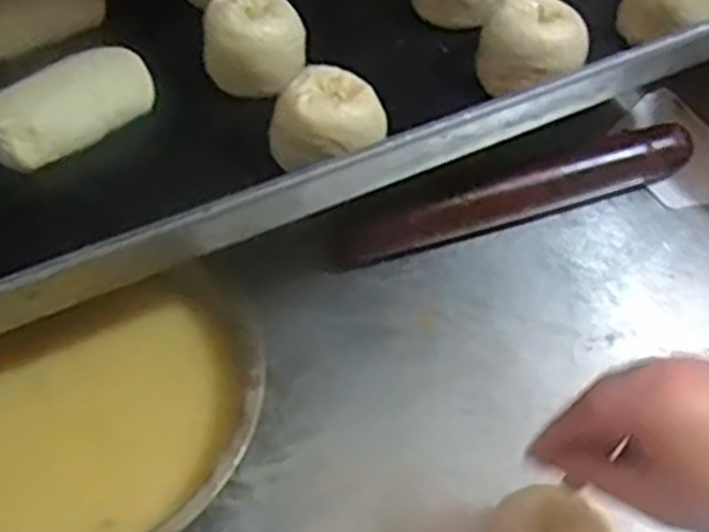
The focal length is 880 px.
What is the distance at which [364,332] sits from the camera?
1.862 ft

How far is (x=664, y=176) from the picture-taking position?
2.097 ft

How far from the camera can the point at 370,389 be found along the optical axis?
544mm

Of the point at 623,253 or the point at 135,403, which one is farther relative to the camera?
the point at 623,253

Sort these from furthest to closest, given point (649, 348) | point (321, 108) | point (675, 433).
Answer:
point (649, 348), point (321, 108), point (675, 433)

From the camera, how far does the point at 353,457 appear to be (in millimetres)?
521

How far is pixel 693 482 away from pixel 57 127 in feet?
1.280

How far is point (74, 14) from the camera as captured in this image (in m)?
0.597

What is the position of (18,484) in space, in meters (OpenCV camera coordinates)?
(-0.174, 0.114, 0.465)

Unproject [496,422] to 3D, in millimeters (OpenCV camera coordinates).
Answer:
(87, 95, 525)

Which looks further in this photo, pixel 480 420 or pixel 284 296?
pixel 284 296

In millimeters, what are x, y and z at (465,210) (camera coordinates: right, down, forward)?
(80, -39, 631)

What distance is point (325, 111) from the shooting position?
486 millimetres

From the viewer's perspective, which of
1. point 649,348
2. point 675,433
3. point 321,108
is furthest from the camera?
point 649,348

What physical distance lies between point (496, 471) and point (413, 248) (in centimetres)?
17.6

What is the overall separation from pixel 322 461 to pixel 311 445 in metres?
0.012

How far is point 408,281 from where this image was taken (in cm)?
59.5

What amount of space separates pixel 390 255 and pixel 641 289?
17.3 cm

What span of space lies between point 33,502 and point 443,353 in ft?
0.825

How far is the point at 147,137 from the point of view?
0.544 m

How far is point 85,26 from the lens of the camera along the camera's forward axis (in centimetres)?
59.6

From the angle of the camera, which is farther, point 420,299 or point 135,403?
point 420,299

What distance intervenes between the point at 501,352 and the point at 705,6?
0.850 feet
